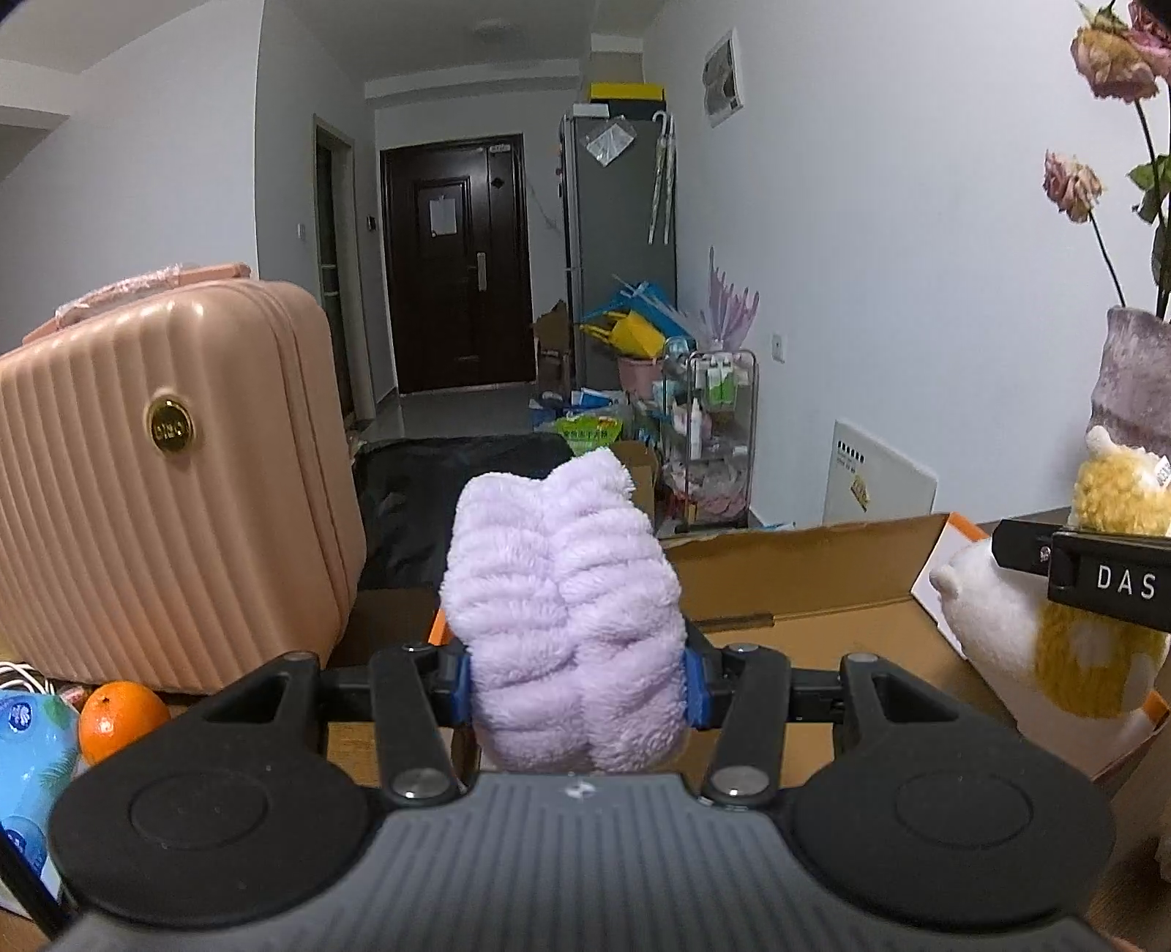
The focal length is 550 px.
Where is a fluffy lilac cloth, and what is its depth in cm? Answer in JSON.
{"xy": [563, 615], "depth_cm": 12.0}
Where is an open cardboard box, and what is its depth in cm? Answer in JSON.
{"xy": [805, 572], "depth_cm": 33.2}
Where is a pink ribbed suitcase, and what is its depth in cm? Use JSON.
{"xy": [169, 499], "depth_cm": 21.1}
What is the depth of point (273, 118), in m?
1.889
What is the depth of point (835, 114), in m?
1.031
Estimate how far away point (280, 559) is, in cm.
24.2
